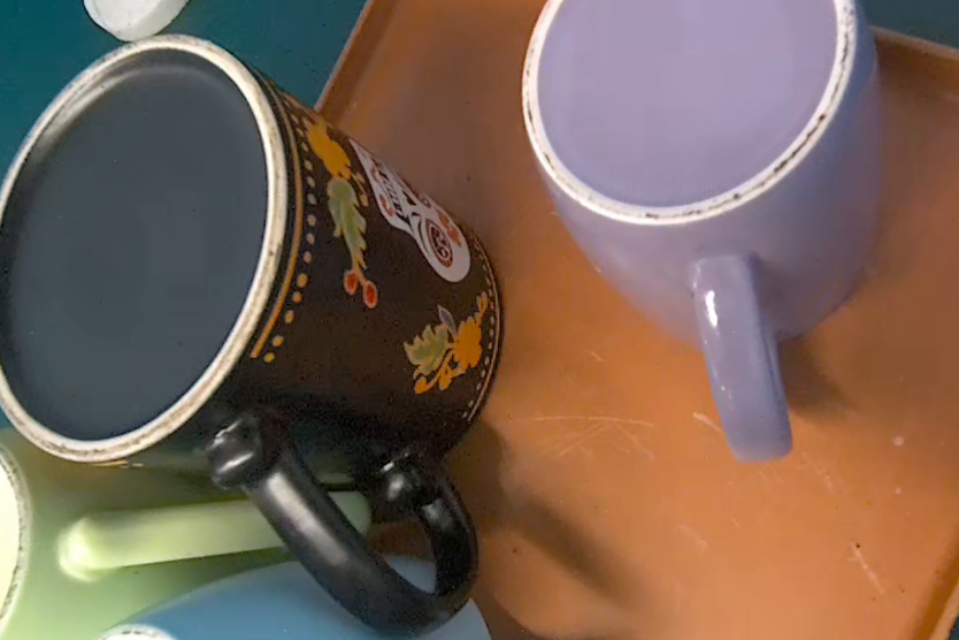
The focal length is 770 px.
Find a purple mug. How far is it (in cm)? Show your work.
Location: (699, 93)
Edge pixels: (576, 237), (876, 120)
Size in the image = √((876 - 576)² + (237 - 120)²) = 322 px
Real size ≈ 6.8 cm
Distance = focal length × real size / size in the image = 770 × 6.8 / 322 = 16.3 cm
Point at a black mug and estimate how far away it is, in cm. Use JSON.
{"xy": [239, 310], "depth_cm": 17.4}
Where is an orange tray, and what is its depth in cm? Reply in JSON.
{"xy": [737, 597], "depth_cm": 22.7}
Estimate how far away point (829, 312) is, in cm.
22.4
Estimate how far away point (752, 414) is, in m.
0.18
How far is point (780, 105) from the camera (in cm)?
15.9
